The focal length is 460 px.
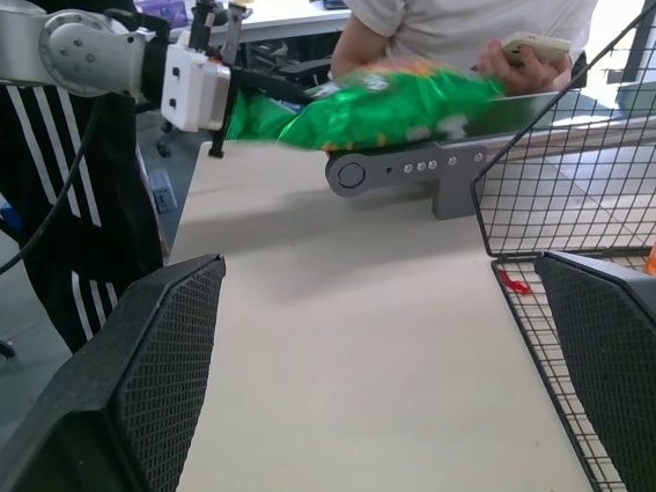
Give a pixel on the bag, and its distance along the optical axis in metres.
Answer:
(402, 104), 0.337 metres

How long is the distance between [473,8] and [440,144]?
52.8 cm

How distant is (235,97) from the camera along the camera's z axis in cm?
32.1

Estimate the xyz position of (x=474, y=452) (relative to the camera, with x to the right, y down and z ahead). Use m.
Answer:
(0.075, 0.105, 0.231)

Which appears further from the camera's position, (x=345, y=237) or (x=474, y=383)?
(x=345, y=237)

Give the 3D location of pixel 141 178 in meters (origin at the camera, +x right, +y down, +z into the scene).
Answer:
(-0.323, -0.117, 0.801)

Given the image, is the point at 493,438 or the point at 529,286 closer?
the point at 493,438

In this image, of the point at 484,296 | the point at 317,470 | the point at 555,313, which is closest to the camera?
the point at 555,313

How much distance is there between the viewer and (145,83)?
327mm

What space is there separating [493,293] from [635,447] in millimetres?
270

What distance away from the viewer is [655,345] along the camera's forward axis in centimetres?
6.3

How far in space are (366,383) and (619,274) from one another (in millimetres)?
212

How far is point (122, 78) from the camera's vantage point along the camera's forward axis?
1.064ft

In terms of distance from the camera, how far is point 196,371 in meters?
0.081

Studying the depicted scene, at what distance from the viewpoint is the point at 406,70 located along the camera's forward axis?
34.5 centimetres

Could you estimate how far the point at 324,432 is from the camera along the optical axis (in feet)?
0.805

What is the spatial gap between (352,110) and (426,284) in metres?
0.139

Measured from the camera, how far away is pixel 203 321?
0.086 meters
